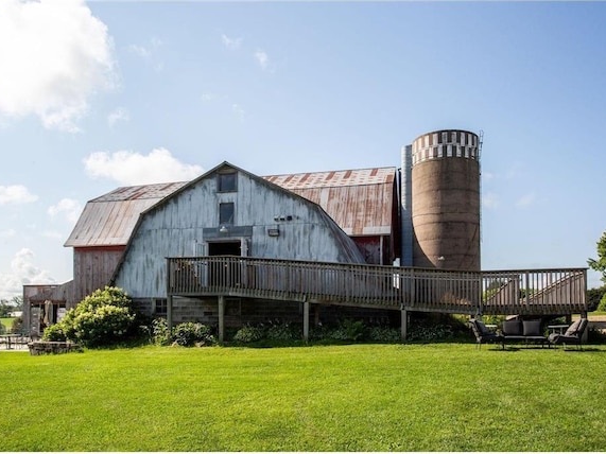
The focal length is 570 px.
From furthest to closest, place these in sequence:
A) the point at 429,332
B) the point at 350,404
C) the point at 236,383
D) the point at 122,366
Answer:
the point at 429,332
the point at 122,366
the point at 236,383
the point at 350,404

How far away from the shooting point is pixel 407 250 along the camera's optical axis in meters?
27.4

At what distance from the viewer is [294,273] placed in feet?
59.3

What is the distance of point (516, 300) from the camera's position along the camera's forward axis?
620 inches

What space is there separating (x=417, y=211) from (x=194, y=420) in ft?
64.1

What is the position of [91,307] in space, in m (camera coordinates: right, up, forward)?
(-7.42, -2.82, 19.82)

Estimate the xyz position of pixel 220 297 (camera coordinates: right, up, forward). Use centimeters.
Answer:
(-269, -229, 1839)

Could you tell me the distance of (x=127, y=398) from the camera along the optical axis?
388 inches

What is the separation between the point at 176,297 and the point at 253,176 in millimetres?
5249

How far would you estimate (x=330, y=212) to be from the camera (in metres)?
24.8

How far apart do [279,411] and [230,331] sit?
1110cm

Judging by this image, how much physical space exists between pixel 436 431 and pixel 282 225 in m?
13.6

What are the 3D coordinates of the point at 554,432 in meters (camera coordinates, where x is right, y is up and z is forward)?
(3.27, -2.67, 7.41)

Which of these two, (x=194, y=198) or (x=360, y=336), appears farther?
(x=194, y=198)

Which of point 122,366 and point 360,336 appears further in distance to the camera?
point 360,336

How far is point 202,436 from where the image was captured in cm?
773

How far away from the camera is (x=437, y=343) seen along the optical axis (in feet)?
50.4

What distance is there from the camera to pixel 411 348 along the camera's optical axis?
14.4 meters

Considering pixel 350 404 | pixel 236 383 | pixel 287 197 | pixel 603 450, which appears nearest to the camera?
pixel 603 450

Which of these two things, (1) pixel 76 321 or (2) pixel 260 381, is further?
(1) pixel 76 321

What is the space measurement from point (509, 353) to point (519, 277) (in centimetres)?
336

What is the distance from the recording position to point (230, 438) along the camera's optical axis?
25.0 feet

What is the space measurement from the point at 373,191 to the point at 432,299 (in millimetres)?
9207
